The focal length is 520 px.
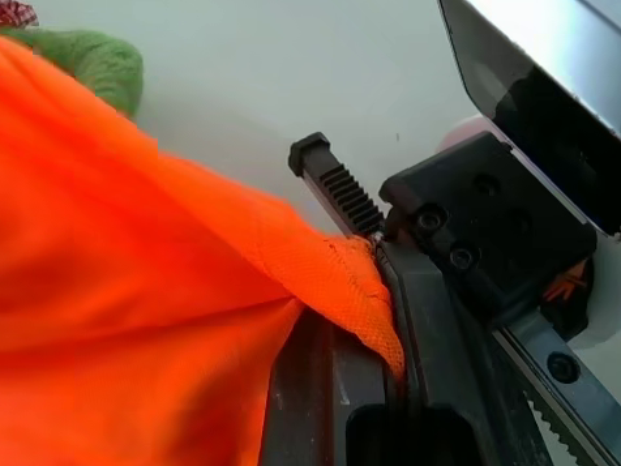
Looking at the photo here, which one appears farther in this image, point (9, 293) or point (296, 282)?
point (9, 293)

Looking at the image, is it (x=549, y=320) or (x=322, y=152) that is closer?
(x=549, y=320)

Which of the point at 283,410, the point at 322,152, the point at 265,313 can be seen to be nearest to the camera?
the point at 283,410

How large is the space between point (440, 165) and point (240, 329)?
0.054 metres

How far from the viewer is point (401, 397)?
63 mm

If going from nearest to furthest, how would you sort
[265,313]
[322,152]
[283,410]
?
[283,410]
[265,313]
[322,152]

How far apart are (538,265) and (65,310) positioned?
9.3 centimetres

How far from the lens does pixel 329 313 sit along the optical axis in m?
0.070

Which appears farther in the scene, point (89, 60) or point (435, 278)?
point (89, 60)

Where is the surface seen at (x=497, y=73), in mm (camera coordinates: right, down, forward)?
(29, -25, 79)

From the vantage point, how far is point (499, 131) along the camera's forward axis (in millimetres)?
111

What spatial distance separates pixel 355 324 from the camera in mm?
67

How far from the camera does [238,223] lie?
0.075 metres

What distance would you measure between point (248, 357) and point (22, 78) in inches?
2.51

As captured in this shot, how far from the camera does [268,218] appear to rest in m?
0.076

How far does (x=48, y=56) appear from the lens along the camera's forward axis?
17.6 centimetres

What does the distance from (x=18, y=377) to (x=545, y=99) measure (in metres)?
0.114

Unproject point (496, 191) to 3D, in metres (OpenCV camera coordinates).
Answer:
(0.039, -0.009, 0.107)

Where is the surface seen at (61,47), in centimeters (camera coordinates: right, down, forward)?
(-8.5, -6.4, 17.7)

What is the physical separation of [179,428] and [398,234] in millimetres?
59

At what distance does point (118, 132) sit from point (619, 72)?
0.244 ft

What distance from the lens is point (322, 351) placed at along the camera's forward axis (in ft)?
0.222

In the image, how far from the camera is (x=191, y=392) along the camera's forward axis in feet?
0.316
